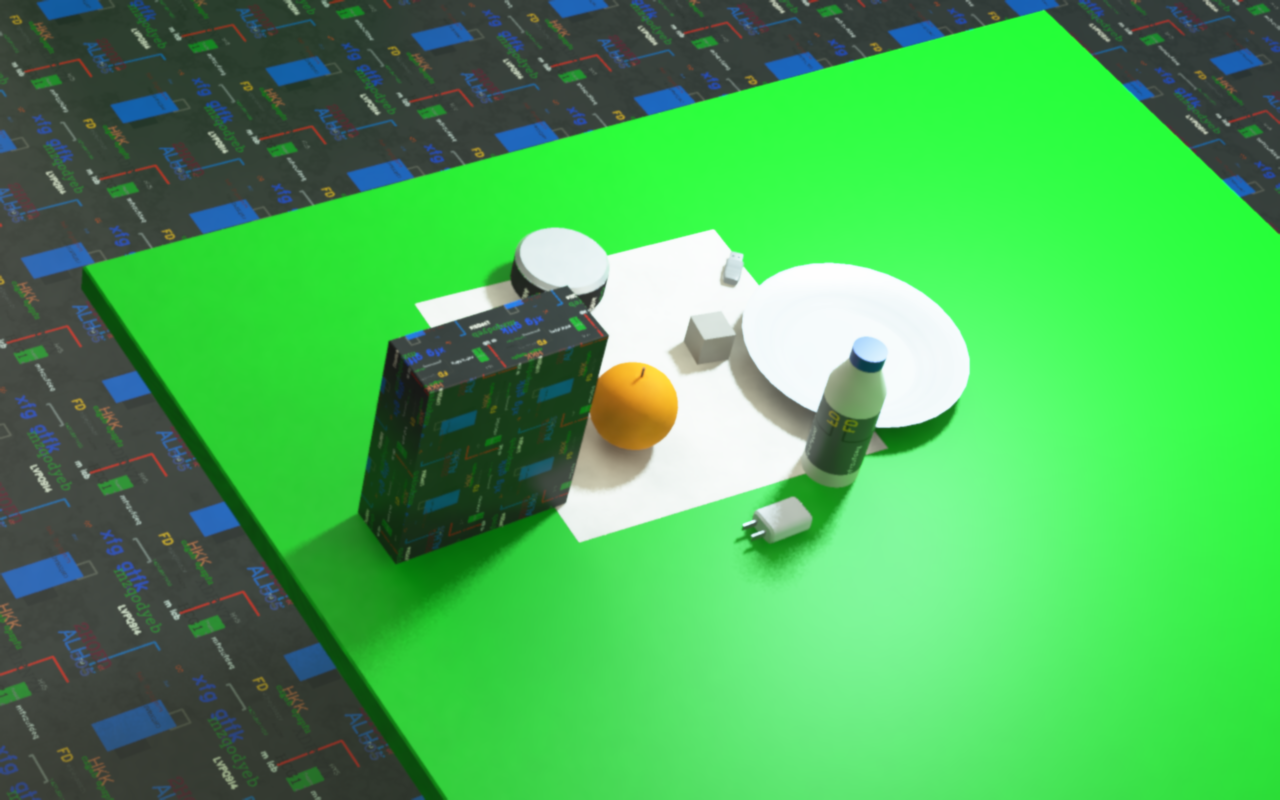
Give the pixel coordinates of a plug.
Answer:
[733, 269]

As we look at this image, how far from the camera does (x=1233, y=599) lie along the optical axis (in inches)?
91.41

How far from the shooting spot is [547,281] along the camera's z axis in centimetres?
238.4

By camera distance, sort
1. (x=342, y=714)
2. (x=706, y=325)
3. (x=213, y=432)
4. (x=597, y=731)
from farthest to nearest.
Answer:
1. (x=342, y=714)
2. (x=706, y=325)
3. (x=213, y=432)
4. (x=597, y=731)

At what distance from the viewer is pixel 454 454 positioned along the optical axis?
2.107 meters

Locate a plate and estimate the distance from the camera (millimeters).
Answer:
(845, 308), 2480 millimeters

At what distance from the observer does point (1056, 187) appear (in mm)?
2677

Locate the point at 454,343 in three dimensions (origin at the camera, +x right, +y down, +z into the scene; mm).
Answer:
(-140, -43, 2075)

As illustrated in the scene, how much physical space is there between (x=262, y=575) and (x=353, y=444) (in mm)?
1040

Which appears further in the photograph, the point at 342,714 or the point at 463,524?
the point at 342,714

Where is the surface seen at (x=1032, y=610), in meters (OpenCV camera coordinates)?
(0.324, 0.174, 2.267)

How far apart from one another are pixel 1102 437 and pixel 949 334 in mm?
164

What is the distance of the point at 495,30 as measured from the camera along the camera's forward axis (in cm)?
408.9

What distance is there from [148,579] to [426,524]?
1.146 meters

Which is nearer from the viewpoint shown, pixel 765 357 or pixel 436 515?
pixel 436 515

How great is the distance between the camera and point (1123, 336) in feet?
8.324

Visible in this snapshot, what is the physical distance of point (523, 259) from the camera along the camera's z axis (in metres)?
2.398

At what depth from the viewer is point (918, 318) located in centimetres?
247.7

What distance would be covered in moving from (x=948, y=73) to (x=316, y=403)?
0.835 meters
